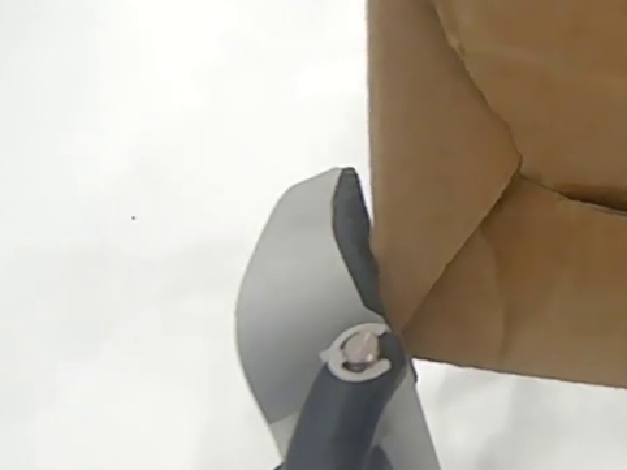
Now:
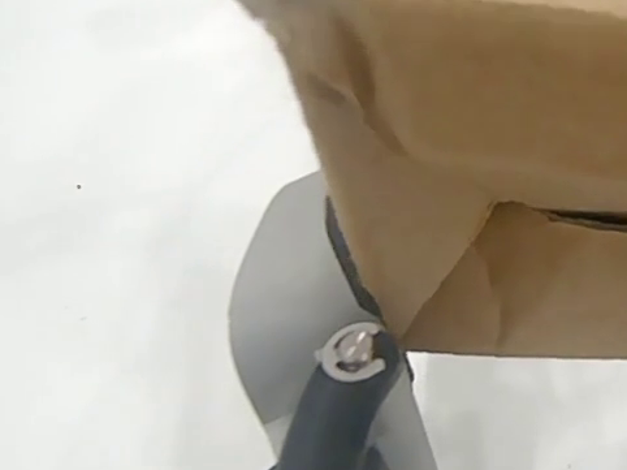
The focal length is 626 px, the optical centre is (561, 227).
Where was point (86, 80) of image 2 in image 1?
[141, 117]
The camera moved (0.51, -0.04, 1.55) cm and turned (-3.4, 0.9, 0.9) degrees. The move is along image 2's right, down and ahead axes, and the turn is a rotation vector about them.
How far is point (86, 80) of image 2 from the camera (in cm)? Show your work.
In image 1: (141, 117)
Lens distortion: too large to triangulate
Depth ≈ 26.4 cm
